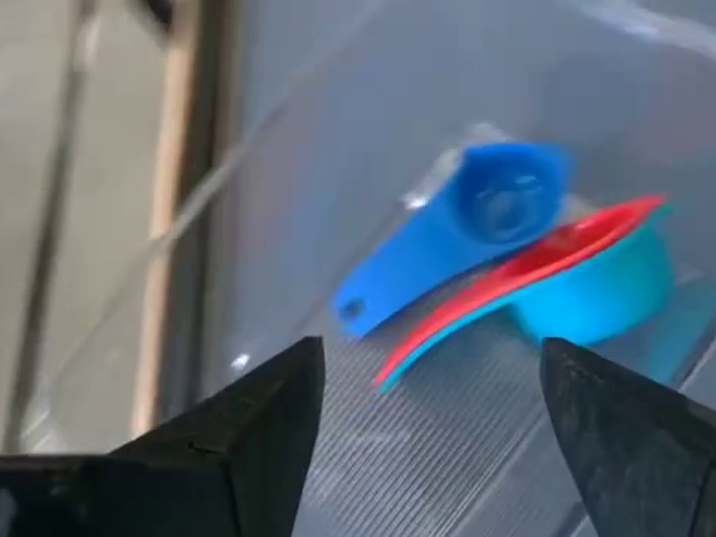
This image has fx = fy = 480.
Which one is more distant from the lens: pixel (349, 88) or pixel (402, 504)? pixel (349, 88)
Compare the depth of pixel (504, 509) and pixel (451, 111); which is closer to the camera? pixel (504, 509)
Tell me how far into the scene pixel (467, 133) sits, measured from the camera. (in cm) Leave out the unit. 25.9
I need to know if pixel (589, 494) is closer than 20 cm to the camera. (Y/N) Y.
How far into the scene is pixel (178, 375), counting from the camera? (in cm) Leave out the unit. 26.2
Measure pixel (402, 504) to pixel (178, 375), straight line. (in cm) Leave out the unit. 13.4
